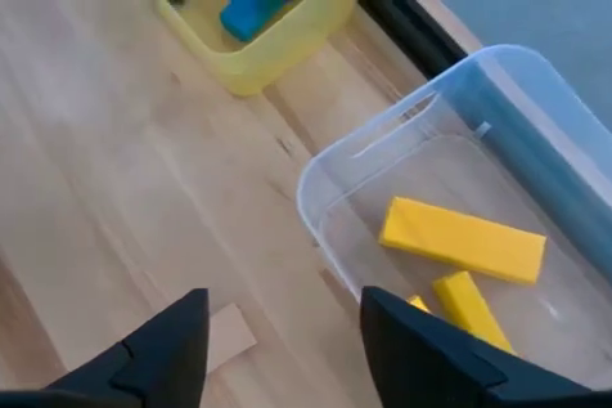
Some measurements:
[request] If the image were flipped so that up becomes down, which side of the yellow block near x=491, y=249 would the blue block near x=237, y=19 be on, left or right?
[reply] left
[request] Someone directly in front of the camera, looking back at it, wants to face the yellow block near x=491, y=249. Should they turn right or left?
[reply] left
